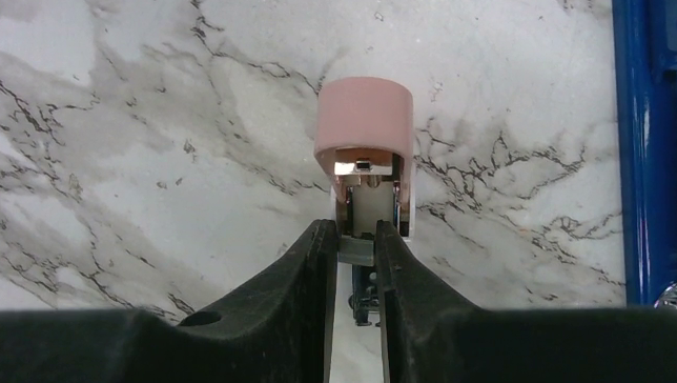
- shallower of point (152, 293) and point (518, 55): point (518, 55)
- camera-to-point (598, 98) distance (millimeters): 145
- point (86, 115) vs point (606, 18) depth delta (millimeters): 47
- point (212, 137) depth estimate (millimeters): 176
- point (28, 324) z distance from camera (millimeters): 35
